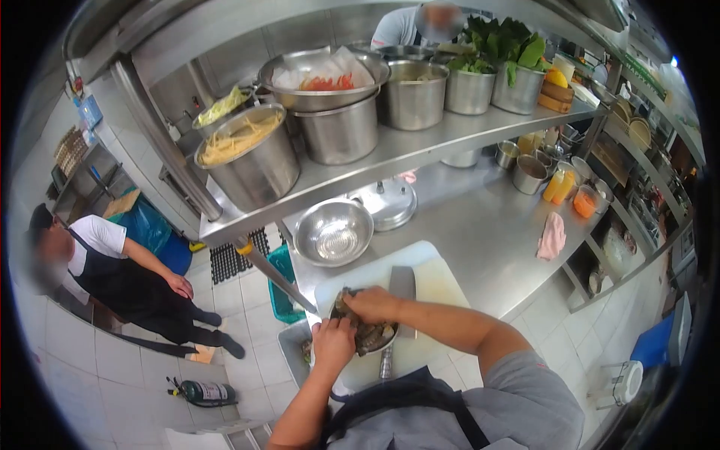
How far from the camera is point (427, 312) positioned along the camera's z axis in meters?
0.405

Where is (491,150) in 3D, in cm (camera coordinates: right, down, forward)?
(64.6, -35.1, 96.8)

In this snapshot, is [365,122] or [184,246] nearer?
[365,122]

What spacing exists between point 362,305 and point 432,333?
16.9 centimetres

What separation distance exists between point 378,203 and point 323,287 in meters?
0.352

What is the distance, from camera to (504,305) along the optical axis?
0.592m

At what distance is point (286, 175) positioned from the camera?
0.262 meters

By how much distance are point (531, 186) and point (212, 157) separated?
105.0 centimetres

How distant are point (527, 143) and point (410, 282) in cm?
88.3

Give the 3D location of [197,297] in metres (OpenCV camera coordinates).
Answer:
(-1.467, 0.685, 1.618)

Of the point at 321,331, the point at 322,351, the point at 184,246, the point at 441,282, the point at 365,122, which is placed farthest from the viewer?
the point at 184,246

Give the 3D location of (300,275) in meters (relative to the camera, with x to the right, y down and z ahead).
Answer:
(-0.196, 0.174, 0.722)

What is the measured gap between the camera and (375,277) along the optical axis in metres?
0.653

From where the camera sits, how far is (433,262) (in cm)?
66.7

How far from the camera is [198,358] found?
1.328 metres

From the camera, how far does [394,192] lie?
2.723 ft

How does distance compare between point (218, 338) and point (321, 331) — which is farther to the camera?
point (218, 338)

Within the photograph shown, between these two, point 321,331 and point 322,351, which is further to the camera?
point 321,331

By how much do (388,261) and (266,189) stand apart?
0.505 m

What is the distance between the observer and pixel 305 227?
0.730 m

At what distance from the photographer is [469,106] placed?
340 millimetres

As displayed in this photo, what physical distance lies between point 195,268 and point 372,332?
81.76 inches

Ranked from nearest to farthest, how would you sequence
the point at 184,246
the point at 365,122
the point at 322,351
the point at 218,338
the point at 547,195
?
the point at 365,122, the point at 322,351, the point at 547,195, the point at 218,338, the point at 184,246
